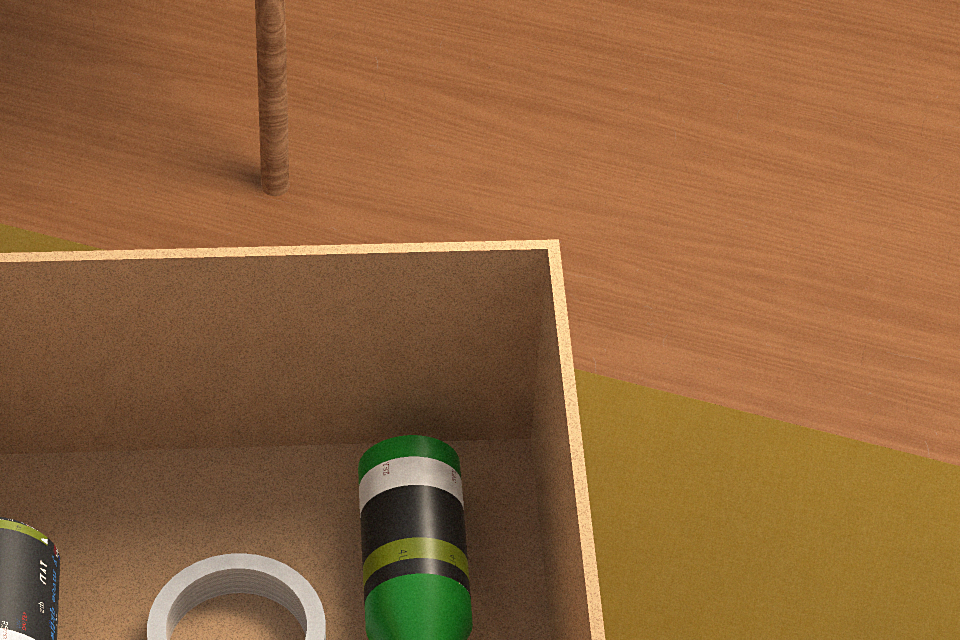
The depth at the spot at (418, 622) is 1.40 m.
Given the spot at (425, 230) and the spot at (910, 582), the farther one from the lens is the spot at (425, 230).
Measured from the camera, the spot at (290, 238) is 2.61 m away.
The camera is separated from the spot at (681, 19) by 2.83 m.
The spot at (87, 205) appears at a camera distance of 2.63 m.
Measured from the camera, the spot at (655, 216) is 2.65 m away.
